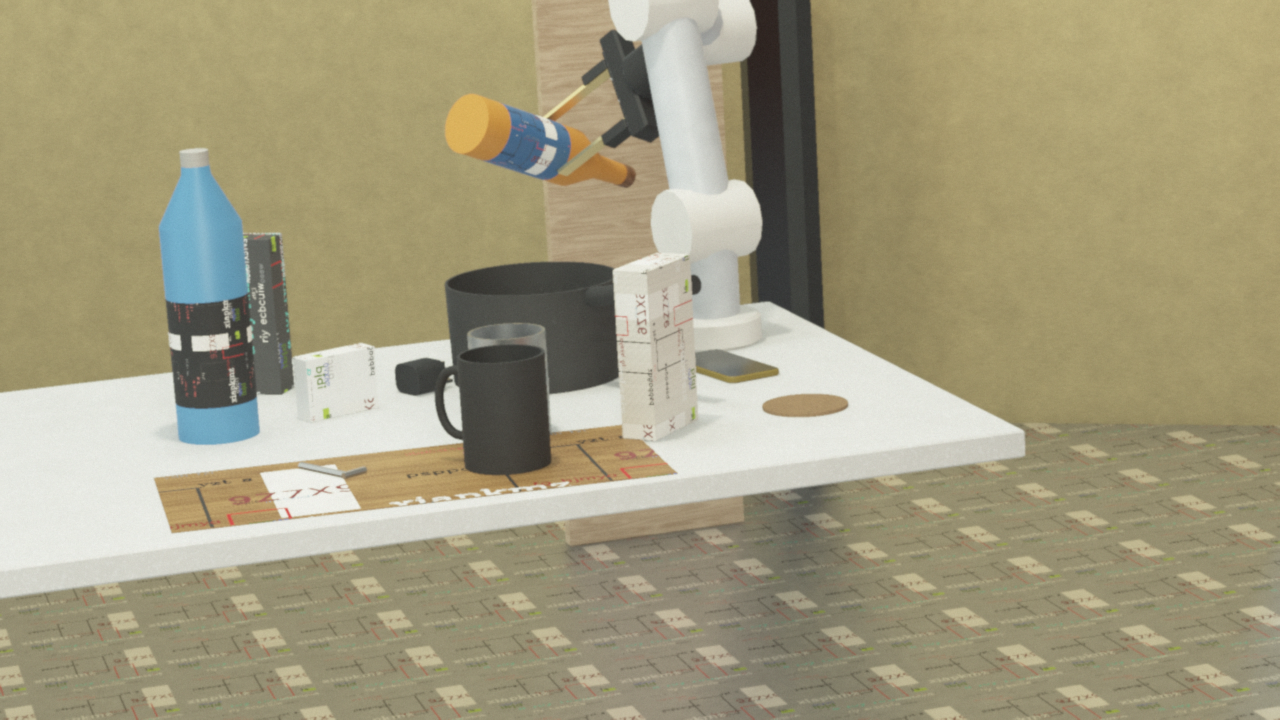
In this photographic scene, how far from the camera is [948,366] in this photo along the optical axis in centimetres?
637.0

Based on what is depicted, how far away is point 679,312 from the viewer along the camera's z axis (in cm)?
300.2

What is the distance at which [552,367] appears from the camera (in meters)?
3.206

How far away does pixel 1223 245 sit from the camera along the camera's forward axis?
6151 millimetres

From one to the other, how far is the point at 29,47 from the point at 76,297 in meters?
0.606

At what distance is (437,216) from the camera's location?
6.608 meters

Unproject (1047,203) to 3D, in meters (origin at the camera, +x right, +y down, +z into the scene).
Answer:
(0.884, -0.339, 6.230)

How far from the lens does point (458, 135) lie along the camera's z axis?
358.8cm

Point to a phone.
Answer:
(731, 367)

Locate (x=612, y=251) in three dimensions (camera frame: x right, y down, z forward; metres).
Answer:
(-0.053, -0.208, 5.503)

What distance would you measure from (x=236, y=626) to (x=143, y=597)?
11.63 inches

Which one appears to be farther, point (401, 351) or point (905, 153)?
point (905, 153)

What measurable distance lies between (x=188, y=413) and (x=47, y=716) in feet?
6.138

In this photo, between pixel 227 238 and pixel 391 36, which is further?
pixel 391 36

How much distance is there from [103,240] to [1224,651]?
3151mm

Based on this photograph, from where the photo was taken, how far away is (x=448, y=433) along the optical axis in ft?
9.631

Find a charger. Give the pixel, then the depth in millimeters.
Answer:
[418, 376], 3229 millimeters

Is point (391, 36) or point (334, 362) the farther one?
point (391, 36)

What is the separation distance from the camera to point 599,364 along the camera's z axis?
127.44 inches
